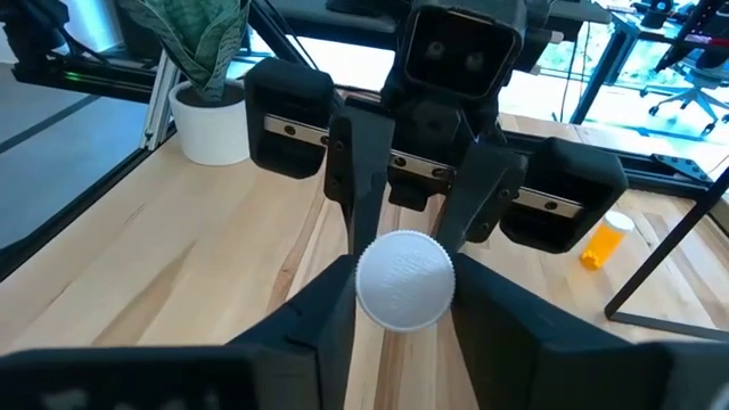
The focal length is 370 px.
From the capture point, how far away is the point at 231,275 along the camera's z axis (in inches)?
12.91

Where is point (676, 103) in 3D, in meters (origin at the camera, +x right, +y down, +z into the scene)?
(2.492, -0.840, 2.997)

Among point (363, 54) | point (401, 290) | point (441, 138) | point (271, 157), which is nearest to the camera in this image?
point (401, 290)

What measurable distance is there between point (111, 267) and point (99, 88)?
370 mm

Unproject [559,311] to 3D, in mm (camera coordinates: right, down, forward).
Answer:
(36, 20, 70)

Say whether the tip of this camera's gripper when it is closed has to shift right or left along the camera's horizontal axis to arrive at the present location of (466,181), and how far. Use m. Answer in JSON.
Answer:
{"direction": "right", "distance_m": 0.030}

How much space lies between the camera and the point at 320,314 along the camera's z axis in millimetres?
69

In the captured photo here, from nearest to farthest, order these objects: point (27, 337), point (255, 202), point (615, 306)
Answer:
point (27, 337), point (615, 306), point (255, 202)

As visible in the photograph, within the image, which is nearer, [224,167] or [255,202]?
[255,202]

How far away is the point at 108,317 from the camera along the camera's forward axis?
0.284 meters

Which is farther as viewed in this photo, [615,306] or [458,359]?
[615,306]

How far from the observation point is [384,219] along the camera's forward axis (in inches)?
16.03

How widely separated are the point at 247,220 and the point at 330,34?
578mm

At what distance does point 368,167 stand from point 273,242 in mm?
238

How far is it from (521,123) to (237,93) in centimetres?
43.7

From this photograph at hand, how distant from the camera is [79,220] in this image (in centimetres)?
35.6

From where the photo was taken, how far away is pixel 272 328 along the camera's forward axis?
0.063 metres

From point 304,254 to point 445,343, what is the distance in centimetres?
15.2

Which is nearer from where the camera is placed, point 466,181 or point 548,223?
point 466,181

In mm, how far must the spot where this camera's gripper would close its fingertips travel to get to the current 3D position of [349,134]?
76

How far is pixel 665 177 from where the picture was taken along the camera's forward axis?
0.517 metres

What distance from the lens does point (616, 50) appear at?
1992mm

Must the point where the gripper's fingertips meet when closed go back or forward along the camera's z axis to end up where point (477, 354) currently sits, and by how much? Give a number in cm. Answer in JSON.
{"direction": "back", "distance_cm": 2.6}

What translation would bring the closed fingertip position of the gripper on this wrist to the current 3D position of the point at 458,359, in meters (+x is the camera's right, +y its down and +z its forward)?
(0.058, 0.104, 0.183)

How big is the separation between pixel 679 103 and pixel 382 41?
3.339 metres

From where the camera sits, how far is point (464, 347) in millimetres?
91

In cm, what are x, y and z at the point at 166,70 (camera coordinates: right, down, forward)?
(-25.4, -16.8, 45.3)
